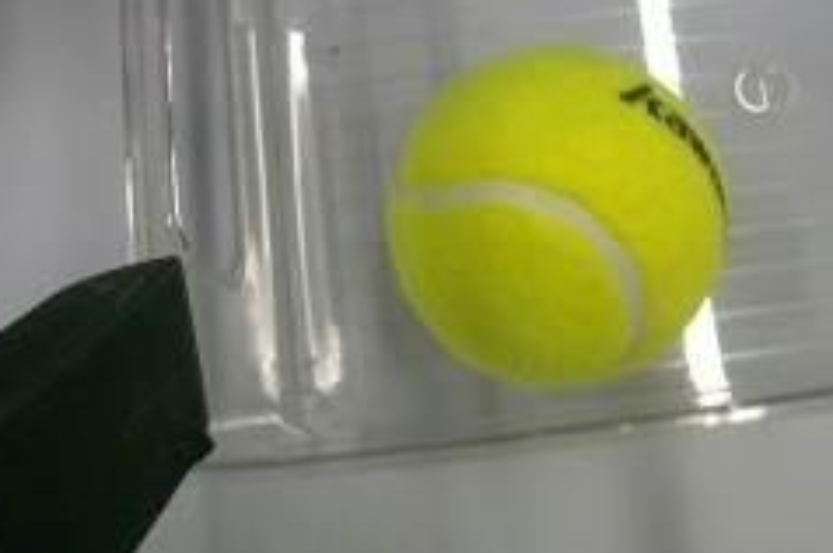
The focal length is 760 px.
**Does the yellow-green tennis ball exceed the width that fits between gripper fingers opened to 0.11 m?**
no

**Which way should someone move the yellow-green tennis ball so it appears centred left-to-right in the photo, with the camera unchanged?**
left

